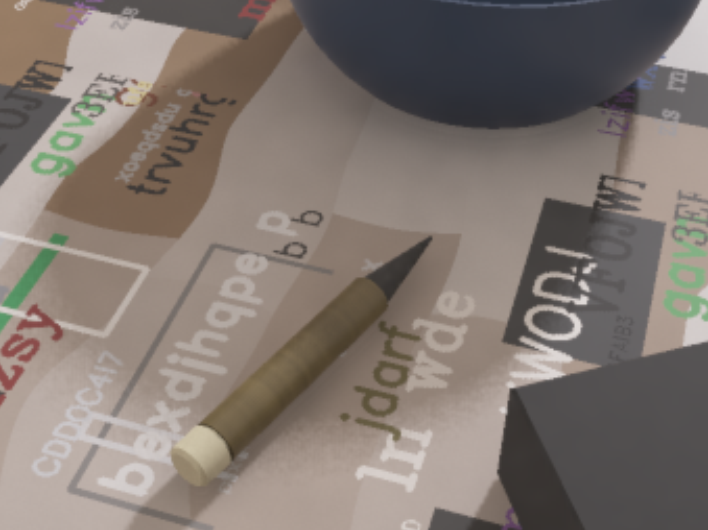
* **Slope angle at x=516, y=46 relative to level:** 86°
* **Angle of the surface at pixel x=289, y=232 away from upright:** 90°
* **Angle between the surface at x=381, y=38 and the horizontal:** 83°
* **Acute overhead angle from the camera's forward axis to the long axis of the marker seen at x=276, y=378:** 38°
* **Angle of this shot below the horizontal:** 46°
